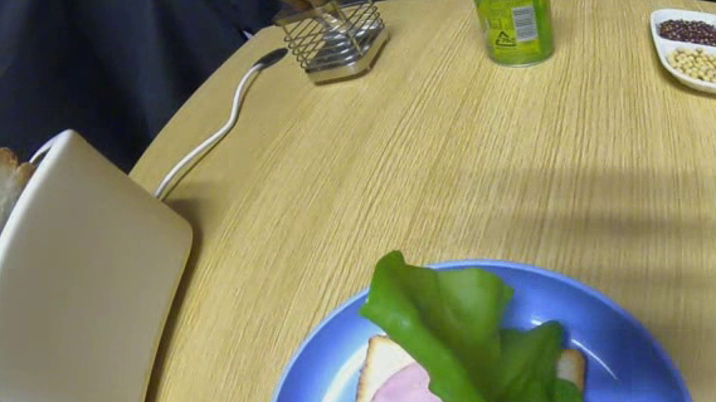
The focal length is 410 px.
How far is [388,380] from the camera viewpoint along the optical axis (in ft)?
0.578

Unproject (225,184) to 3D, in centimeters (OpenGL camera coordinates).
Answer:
(-13.8, 2.3, -41.2)

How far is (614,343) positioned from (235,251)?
0.290m

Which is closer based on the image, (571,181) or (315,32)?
(571,181)

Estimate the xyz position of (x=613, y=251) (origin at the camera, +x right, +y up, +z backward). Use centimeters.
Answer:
(14.1, -3.0, -19.7)

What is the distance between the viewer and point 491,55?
346 mm

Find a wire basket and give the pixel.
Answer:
(332, 32)

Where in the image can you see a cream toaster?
(81, 289)

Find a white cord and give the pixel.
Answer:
(191,157)

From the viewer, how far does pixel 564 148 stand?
0.257 m

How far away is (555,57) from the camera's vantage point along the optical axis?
329 mm

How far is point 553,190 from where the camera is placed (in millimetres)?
241

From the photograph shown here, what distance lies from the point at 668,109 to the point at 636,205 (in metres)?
0.110

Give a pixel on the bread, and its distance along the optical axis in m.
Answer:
(371, 378), 0.186 m

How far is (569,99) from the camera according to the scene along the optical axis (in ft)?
0.936

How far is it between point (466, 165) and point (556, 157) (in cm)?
6.4

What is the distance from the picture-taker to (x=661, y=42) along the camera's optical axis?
267mm

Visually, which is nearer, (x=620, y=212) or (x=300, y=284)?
(x=620, y=212)

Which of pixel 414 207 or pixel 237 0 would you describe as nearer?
pixel 414 207

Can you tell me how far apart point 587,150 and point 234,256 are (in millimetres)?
287

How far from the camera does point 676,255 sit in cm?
17.6

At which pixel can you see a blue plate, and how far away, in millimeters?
[634, 390], 132 millimeters

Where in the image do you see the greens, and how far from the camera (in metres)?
(471, 346), 0.145 metres
